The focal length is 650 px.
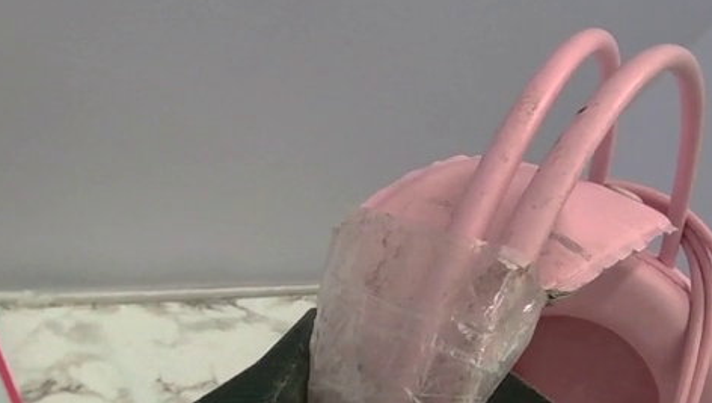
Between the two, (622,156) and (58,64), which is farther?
(622,156)

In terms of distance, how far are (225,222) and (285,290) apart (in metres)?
0.159

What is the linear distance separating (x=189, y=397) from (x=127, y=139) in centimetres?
23.2

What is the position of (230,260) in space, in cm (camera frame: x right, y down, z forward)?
(-12.3, 6.0, 66.4)

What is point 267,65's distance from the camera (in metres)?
0.479

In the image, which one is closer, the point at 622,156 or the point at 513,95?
the point at 513,95

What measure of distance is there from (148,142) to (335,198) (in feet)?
0.727

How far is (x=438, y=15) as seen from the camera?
513mm

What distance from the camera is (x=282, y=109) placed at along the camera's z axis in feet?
1.712

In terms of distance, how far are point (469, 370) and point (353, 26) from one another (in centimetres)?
42.7

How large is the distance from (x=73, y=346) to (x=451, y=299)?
526 mm

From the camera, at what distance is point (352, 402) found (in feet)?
0.279

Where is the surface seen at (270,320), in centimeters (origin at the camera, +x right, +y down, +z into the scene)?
(-8.8, 12.7, 69.5)

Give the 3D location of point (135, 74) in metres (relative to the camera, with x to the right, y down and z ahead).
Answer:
(-0.139, -0.080, 0.435)

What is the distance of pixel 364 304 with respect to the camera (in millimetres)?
87

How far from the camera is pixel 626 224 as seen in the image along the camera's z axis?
0.111 meters

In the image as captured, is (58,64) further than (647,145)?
No

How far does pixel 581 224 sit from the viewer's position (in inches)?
4.19

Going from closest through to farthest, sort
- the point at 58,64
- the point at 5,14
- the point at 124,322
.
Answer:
the point at 5,14, the point at 58,64, the point at 124,322

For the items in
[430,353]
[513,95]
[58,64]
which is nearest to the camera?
[430,353]

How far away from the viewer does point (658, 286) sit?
0.182 metres

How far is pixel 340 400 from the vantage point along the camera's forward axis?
3.41 inches
